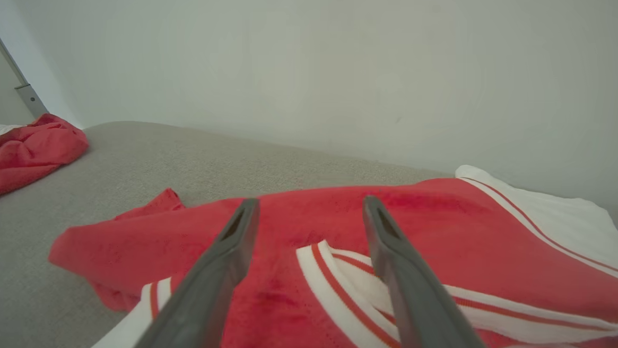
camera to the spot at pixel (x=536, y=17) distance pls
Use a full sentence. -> The spot at pixel (x=536, y=17) has a depth from the camera of 29.5 centimeters.
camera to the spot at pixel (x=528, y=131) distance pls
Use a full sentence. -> The spot at pixel (x=528, y=131) has a depth from the camera of 34.8 centimeters.
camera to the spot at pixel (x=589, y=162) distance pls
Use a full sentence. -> The spot at pixel (x=589, y=162) has a depth from the camera of 32.6 centimeters.
